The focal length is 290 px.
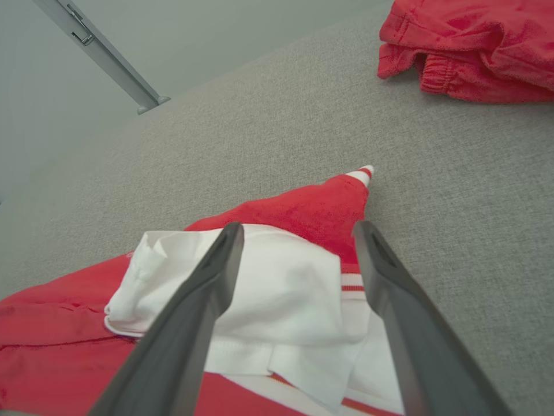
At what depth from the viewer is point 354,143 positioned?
0.203 metres

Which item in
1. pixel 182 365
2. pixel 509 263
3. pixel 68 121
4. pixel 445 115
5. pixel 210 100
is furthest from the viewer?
pixel 68 121

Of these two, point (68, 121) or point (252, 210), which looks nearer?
point (252, 210)

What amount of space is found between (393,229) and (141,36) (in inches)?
27.30

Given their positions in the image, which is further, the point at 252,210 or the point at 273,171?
the point at 273,171

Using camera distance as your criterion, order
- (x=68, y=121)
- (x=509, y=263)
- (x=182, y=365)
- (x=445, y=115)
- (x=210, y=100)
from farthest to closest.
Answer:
(x=68, y=121) > (x=210, y=100) > (x=445, y=115) > (x=509, y=263) > (x=182, y=365)

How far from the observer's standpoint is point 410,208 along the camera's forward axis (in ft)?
0.548

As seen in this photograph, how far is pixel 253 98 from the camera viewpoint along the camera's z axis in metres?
0.287

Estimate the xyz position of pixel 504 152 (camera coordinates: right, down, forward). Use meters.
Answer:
(0.131, -0.032, 0.157)

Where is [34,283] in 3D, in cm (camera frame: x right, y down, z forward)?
(-26.8, 8.4, 31.5)

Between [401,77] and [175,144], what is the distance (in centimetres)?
22.8

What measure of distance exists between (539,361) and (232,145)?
0.247 metres

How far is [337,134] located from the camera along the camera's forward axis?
21.4cm

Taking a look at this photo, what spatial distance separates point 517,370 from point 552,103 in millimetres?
150

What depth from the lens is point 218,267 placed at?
8.4 centimetres

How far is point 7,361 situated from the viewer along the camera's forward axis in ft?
0.815

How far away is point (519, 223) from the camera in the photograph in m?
0.139

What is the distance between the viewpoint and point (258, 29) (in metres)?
0.594

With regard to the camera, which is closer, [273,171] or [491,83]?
[491,83]

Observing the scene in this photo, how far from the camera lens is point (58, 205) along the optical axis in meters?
0.379

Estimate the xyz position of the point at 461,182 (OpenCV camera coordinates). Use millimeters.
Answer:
(107, -15, 160)

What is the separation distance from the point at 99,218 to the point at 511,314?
1.150 feet

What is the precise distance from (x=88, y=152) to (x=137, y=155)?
5.65 inches
